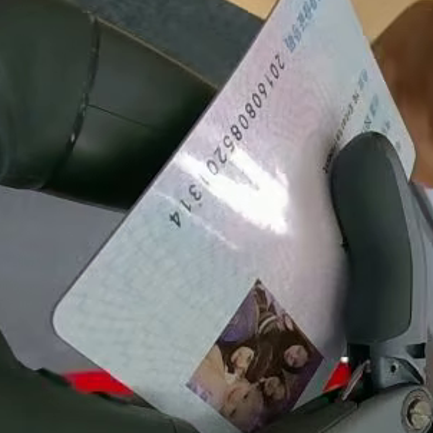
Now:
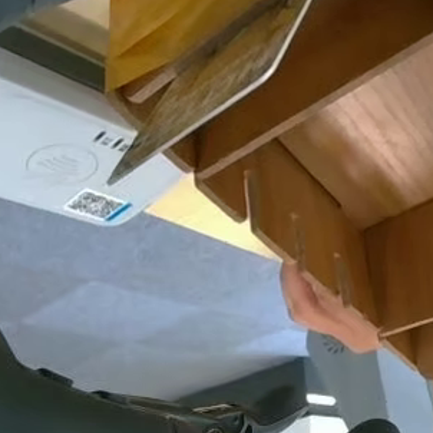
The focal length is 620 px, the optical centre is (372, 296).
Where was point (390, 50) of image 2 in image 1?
out of view
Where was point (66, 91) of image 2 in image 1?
out of view
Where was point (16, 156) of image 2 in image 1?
out of view
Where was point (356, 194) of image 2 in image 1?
out of view
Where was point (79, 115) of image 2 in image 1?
out of view
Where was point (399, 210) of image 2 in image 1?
out of view
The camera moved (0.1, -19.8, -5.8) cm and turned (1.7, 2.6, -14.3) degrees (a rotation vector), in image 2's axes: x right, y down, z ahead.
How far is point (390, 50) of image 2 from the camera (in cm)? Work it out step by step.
Match in image 1: out of view, so can't triangulate
Depth: about 17.3 cm
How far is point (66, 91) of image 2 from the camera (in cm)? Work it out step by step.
Match in image 1: out of view, so can't triangulate
Depth: about 24.6 cm
